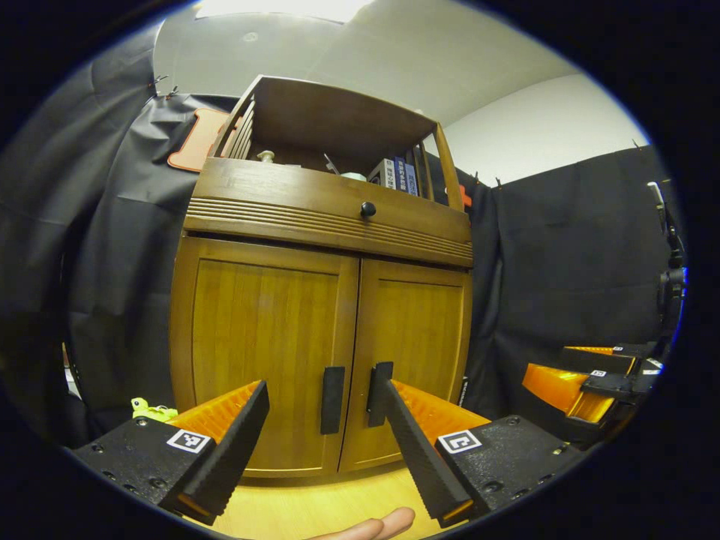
what is distance of point (392, 132) to the camera
Measure in mm. A rough figure will do. Answer in JSON. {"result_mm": 663}
How far does point (482, 359) lie from the point of view of this shot? Measure in mm. A rough figure will do. Answer in JSON. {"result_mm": 1080}
Let me check the distance from point (482, 359) to point (455, 388). Measure in mm. A rough figure will do. Answer in JSON. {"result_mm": 828}
Is point (319, 361) nearer the camera than point (455, 388), or is it the reverse? Answer in JSON. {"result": "point (319, 361)"}
Find the distance between point (256, 144) and point (392, 132). Measure in mm. A rough figure will do. Answer in JSON. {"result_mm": 464}
If I'm looking through this camera, how far away is point (423, 377)? Measure in mm. A rough figure will do. Answer in JSON. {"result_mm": 401}
How far is point (293, 442) away from point (423, 377)? Measure in mm. A rough figure will do. Answer in JSON. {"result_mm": 266}
